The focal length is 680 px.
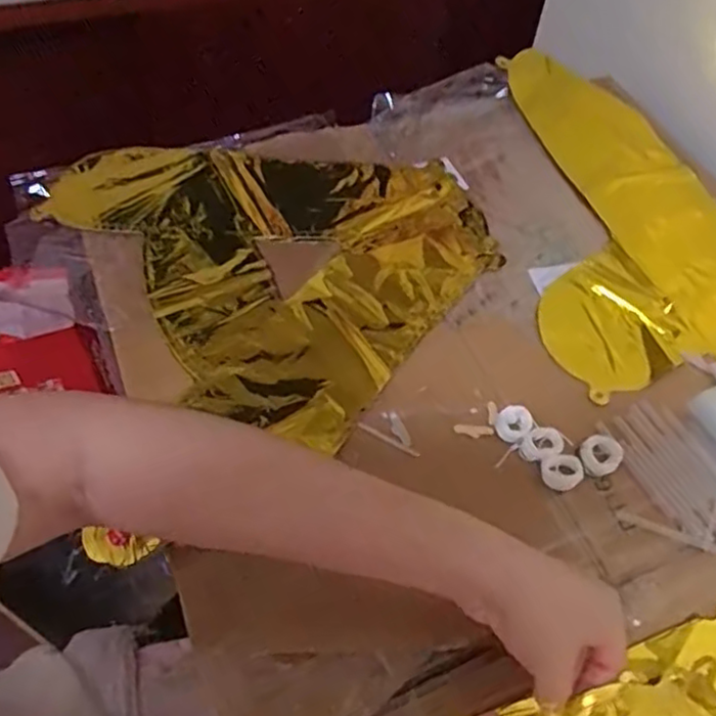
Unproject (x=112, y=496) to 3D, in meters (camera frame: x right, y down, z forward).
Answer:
(-0.108, 0.061, 0.299)

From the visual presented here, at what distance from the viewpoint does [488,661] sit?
39.7cm

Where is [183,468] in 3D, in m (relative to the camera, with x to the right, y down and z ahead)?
(-0.077, 0.049, 0.302)

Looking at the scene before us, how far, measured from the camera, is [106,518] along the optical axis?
0.31 m

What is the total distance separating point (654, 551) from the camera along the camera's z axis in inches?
17.34

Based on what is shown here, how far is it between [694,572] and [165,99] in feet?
2.77

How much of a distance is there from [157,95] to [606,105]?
579 millimetres

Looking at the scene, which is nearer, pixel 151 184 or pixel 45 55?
pixel 151 184

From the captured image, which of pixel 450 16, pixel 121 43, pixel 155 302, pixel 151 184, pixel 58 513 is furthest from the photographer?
pixel 450 16

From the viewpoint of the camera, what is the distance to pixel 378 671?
0.40 meters

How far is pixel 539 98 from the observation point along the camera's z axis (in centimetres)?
69.7

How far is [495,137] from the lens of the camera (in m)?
0.69

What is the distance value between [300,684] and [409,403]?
0.20 metres

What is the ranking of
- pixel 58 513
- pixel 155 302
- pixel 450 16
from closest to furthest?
pixel 58 513 → pixel 155 302 → pixel 450 16

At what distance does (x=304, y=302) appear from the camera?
53.4 cm

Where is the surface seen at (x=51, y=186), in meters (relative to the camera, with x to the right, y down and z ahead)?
(-0.284, -0.159, 0.631)

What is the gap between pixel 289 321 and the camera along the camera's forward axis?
20.47 inches

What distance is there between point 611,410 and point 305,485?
279 mm

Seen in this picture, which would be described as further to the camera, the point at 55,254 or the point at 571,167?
the point at 571,167

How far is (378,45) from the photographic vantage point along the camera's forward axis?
95.5 cm

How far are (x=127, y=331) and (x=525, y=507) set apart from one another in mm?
316

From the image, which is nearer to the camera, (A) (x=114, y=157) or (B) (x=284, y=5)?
(A) (x=114, y=157)

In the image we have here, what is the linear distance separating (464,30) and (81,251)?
26.54 inches
